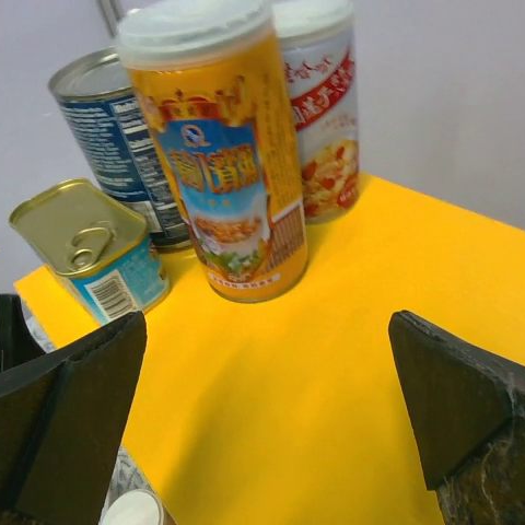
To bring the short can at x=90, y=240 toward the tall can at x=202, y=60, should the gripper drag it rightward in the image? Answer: yes
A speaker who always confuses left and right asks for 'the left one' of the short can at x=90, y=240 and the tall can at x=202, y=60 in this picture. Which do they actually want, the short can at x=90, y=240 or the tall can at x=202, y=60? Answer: the tall can
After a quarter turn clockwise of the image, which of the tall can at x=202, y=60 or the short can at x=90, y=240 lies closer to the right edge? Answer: the tall can
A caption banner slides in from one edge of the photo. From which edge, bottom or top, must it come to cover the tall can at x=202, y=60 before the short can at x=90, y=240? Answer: top
